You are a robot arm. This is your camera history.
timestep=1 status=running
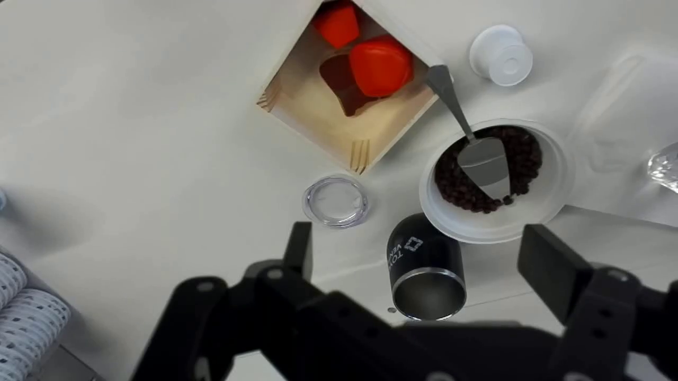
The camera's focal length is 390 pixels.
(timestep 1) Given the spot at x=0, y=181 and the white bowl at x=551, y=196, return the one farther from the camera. the spot at x=0, y=181
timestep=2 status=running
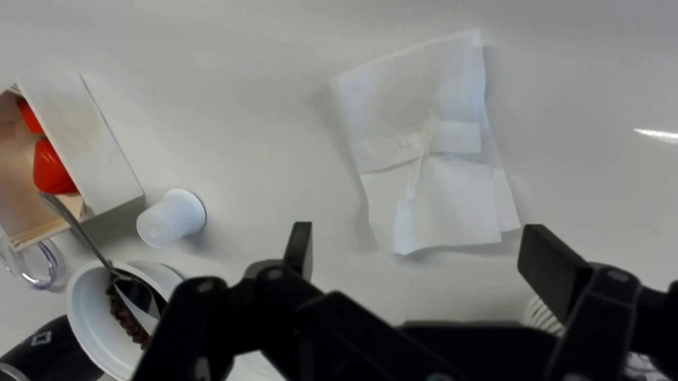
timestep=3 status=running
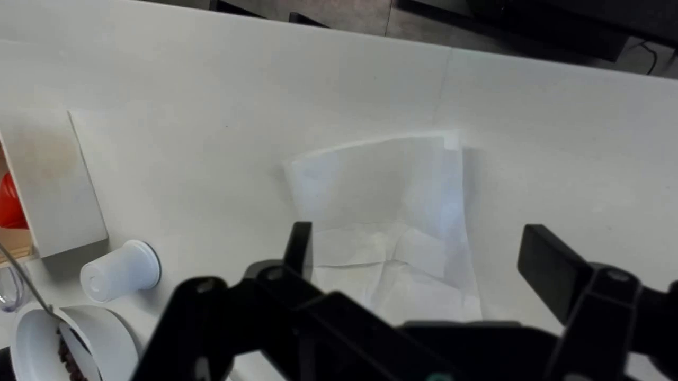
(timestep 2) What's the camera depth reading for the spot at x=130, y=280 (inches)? 16.0 in
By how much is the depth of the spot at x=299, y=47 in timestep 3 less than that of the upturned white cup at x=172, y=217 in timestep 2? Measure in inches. 3.8 in
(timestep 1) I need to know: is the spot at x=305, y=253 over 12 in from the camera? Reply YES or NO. NO
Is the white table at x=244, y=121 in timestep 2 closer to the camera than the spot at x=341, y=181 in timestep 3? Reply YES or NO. NO
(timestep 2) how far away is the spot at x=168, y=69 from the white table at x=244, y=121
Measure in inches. 3.4 in
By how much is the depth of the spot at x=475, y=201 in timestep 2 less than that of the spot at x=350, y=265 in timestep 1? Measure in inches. 9.5 in
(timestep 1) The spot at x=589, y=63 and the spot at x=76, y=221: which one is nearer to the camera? the spot at x=589, y=63
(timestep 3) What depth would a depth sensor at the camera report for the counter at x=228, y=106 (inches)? 11.7 in
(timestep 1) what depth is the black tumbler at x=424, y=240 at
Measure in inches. 17.2 in
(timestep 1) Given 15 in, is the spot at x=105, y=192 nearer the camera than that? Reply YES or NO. NO
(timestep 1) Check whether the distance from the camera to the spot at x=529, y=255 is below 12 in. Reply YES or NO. YES
